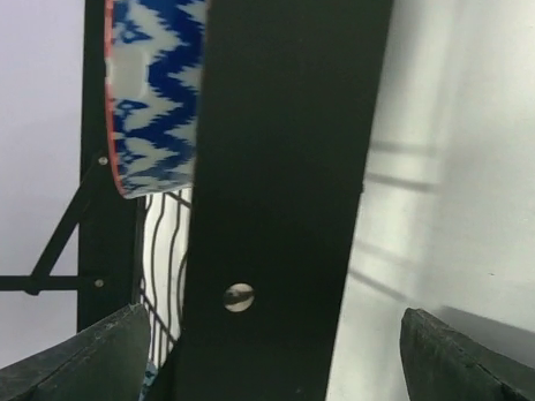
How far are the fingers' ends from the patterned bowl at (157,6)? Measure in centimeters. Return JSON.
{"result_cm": 8.8}

